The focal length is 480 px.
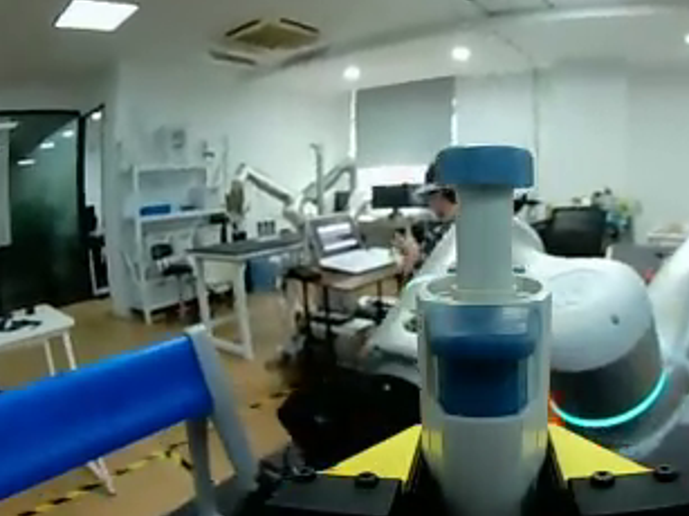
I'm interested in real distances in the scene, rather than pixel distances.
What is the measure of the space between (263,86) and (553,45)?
134.73 inches

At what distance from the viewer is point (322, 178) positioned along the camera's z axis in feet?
11.025

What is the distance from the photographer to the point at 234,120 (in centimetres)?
535.6

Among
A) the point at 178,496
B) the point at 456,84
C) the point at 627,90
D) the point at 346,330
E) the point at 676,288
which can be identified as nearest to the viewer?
the point at 676,288

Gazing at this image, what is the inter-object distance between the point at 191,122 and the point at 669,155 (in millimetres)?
5198

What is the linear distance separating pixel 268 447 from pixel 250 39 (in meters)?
3.574

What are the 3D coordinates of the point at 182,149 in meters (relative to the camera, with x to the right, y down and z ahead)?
(-1.732, -1.087, 4.692)

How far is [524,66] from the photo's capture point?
4887 mm

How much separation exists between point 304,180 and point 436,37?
2799 mm

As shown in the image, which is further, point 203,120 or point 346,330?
point 203,120

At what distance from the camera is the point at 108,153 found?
178.72 inches

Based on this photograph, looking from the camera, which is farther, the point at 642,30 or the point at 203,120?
the point at 203,120

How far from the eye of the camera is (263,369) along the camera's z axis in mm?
3119

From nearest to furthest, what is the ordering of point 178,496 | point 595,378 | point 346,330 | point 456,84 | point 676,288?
1. point 595,378
2. point 676,288
3. point 178,496
4. point 346,330
5. point 456,84

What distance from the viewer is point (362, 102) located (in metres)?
6.462

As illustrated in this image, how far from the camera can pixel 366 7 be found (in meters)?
3.550

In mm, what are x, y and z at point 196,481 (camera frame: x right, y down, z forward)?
(-186, 250, 493)

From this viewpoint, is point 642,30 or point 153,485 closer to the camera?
point 153,485

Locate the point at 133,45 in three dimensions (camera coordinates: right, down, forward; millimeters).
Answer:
(-2173, -1950, 3975)

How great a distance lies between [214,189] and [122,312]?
167.6 cm

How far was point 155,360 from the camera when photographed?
0.389 m

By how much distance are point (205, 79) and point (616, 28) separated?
426.5 cm

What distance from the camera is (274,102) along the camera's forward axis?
575.4 cm
